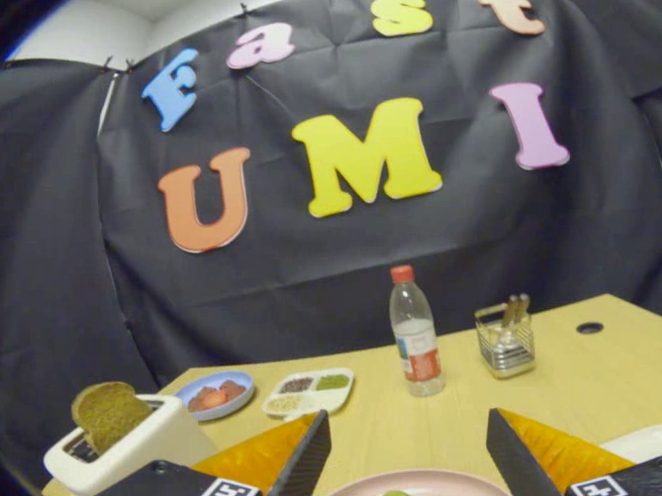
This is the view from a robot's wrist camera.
Prompt: Find the distance between the small blue dish and the camera. It may not be in the frame, in which case answer None.
Response: 58.4 cm

Prompt: Could you estimate how far the table at pixel <641, 377> is from the camera? It may not be in the frame, in which case answer None.
Response: 24.8 cm

Prompt: Give the pixel coordinates of a divided white dish. It may not be in the frame, in which case answer None.
Response: <310, 391>

Prompt: Locate the metal holder with one point. It may not be in the frame, in which case answer None.
Response: <505, 338>

